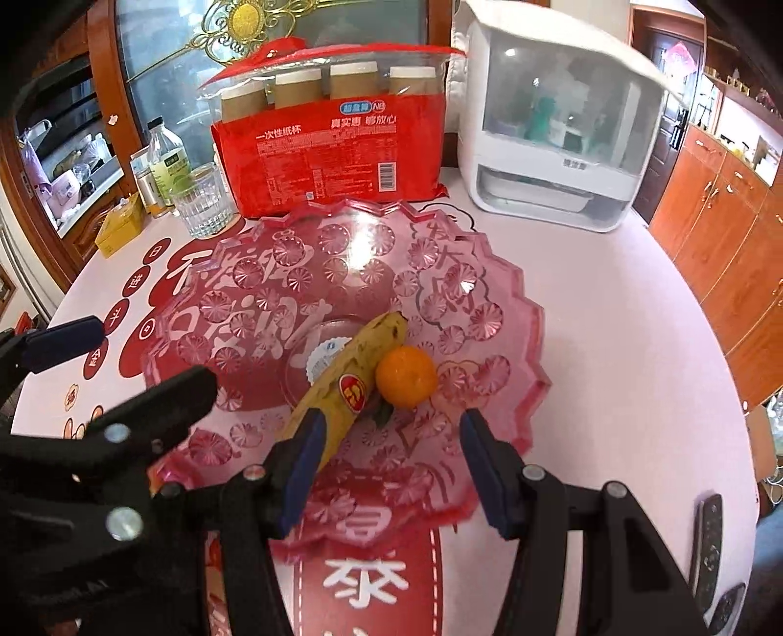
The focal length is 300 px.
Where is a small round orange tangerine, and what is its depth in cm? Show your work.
Position in the image: (406, 377)
Edges: (381, 395), (431, 358)
Size in the image = √((431 - 381)² + (395 - 358)²) = 62 px
True size ≈ 4.0 cm
Depth = focal length · true size / size in the image = 300 · 4.0 / 62 = 19.4 cm
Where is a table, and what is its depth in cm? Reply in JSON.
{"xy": [612, 343], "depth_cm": 24.2}
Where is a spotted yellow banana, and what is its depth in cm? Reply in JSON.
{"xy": [345, 387], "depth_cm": 18.3}
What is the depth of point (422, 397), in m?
0.18
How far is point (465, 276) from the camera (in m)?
0.23
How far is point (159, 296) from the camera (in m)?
0.29
